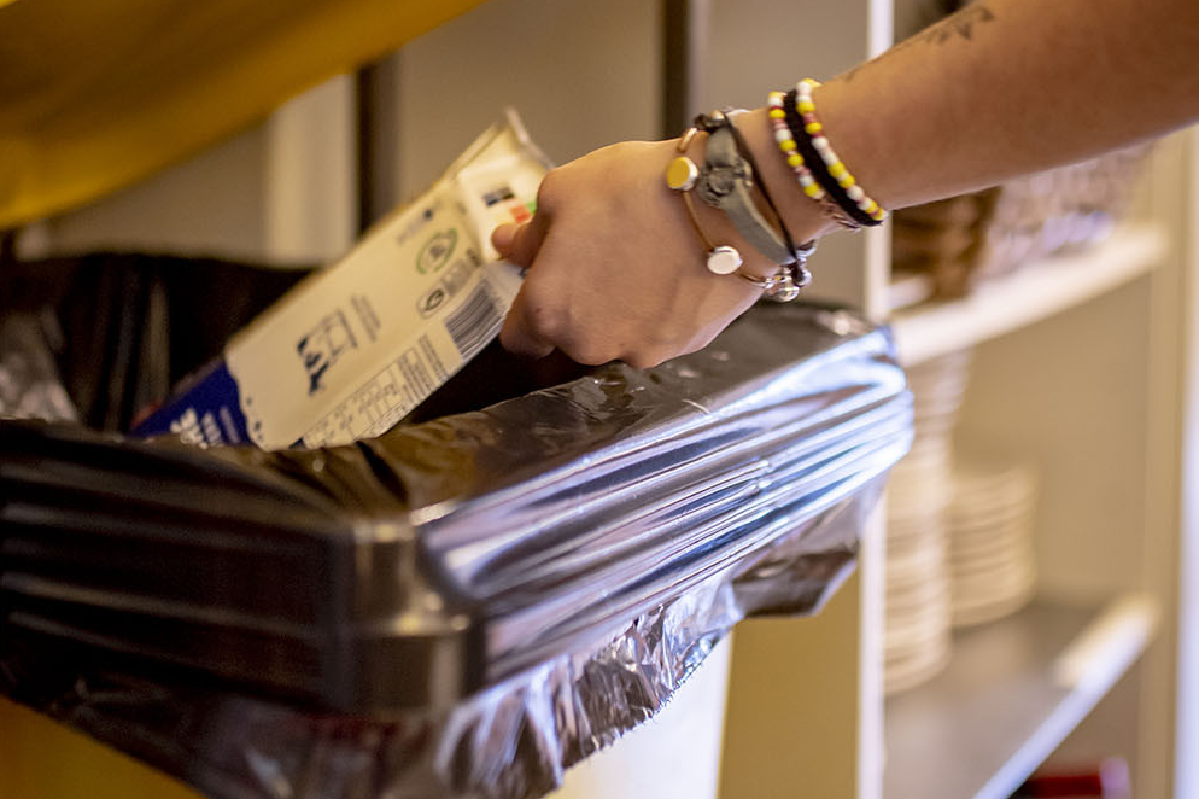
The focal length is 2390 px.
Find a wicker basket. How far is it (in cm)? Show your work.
Location: (1013, 223)
Opposite edges: (894, 266), (1138, 179)
Size in the image = √((1138 − 894)² + (266 − 179)²) = 259 px
Physical size ≈ 21.7 cm
Depth = focal length × physical size ÷ size in the image = 2390 × 21.7 ÷ 259 = 200.2 cm
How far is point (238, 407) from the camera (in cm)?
143.5
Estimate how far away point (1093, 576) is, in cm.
260.9
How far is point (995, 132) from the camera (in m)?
1.349
